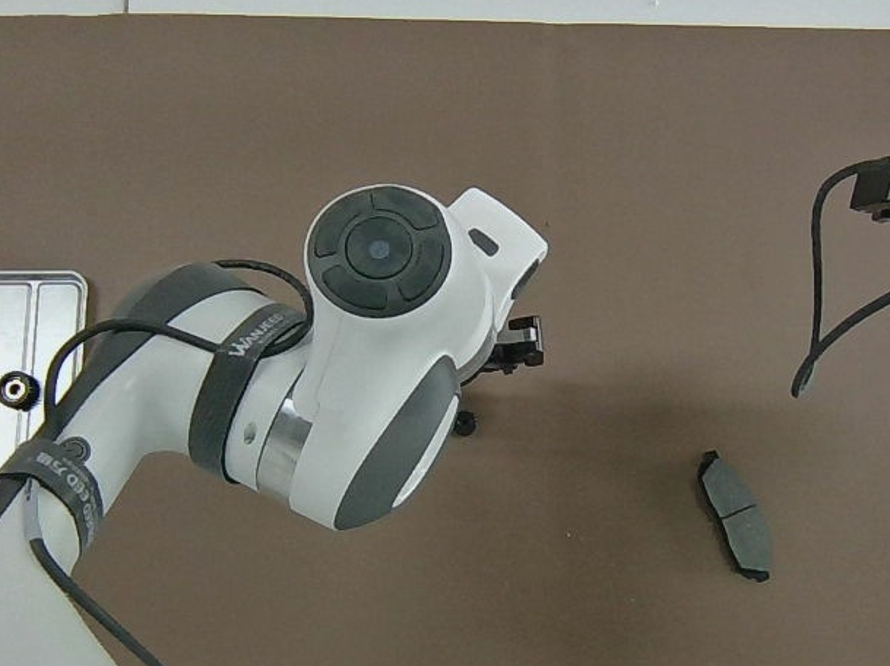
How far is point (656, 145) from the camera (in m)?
0.922
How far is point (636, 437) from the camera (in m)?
0.883
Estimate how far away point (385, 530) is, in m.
0.861
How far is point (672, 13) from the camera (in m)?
0.936
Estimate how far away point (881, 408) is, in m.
0.886
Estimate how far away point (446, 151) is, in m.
0.916
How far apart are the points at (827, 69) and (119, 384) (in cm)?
70.9
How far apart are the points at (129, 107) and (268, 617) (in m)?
0.481
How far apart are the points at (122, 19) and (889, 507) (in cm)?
82.5
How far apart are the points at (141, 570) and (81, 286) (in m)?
0.257
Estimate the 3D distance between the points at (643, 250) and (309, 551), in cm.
39.6
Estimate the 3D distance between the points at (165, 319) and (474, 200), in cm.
21.8
